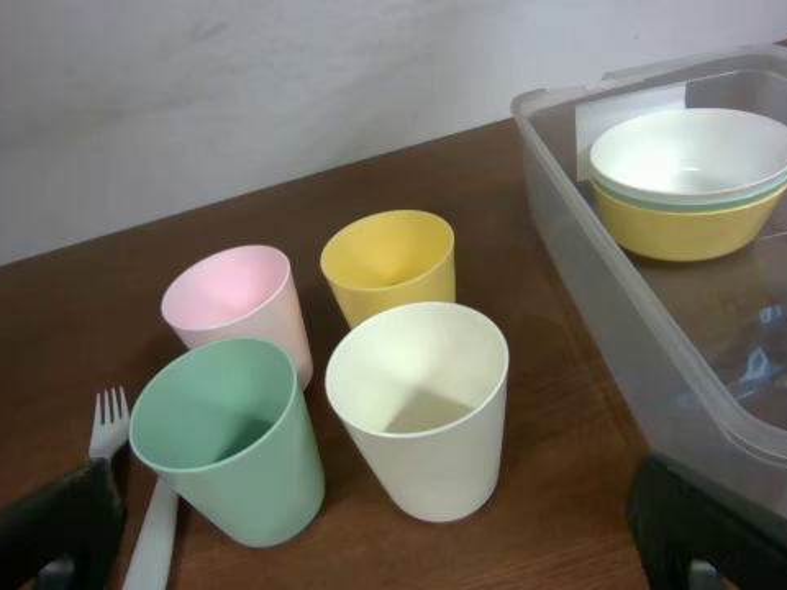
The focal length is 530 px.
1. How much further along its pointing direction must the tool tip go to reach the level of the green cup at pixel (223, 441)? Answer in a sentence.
To be level with the green cup at pixel (223, 441), the gripper must still advance 15.4 cm.
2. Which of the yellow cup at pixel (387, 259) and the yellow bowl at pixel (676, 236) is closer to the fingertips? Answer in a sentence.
Of the yellow bowl at pixel (676, 236) and the yellow cup at pixel (387, 259), the fingers are closer to the yellow cup.
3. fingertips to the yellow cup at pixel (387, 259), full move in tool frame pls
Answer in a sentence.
In the gripper's own frame, the offset from the fingertips to the yellow cup at pixel (387, 259) is 0.4 cm right, 5.5 cm down and 24.2 cm forward.
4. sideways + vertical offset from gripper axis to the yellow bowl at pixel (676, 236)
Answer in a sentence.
To line the gripper up with the yellow bowl at pixel (676, 236) in its own frame, it should move 18.0 cm right and 3.7 cm down.
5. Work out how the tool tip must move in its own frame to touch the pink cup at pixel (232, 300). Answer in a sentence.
Using the gripper's own axes, the move from the fingertips to the pink cup at pixel (232, 300) is 9.6 cm left, 8.0 cm down and 23.4 cm forward.
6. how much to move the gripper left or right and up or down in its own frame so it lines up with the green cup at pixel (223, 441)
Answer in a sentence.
To line the gripper up with the green cup at pixel (223, 441) in its own frame, it should move 8.6 cm left and 12.7 cm down.
